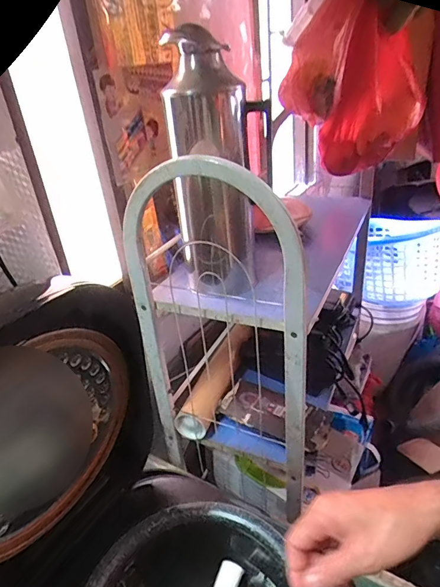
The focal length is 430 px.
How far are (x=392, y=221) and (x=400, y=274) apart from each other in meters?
0.247

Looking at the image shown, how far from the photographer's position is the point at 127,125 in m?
0.783

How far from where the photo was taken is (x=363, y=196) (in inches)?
44.73

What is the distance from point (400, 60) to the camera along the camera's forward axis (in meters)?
0.791

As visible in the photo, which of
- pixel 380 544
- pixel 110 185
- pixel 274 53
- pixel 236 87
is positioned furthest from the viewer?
pixel 274 53

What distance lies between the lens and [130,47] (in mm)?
758

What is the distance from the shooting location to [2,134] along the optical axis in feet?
1.890

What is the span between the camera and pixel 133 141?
80.8 cm

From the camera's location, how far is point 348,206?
3.867ft

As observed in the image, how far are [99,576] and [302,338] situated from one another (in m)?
0.381

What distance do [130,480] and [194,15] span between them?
0.909 meters

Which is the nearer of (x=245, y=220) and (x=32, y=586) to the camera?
(x=32, y=586)

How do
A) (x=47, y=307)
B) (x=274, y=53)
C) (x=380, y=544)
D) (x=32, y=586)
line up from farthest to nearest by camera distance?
(x=274, y=53) → (x=32, y=586) → (x=47, y=307) → (x=380, y=544)

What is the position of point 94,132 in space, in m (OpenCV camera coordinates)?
(-0.217, -0.280, 0.740)

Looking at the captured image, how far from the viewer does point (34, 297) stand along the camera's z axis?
0.375m

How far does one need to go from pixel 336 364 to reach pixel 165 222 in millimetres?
526

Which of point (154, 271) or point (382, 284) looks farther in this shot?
point (382, 284)

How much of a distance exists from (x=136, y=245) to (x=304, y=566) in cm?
47.7

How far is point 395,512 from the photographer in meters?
0.344

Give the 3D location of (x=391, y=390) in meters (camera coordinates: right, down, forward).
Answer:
(0.576, 0.324, 1.430)

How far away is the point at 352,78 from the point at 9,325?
0.714m

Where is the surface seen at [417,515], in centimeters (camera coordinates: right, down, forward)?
(15.7, 17.6, 33.8)

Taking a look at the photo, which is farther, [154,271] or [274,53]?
[274,53]
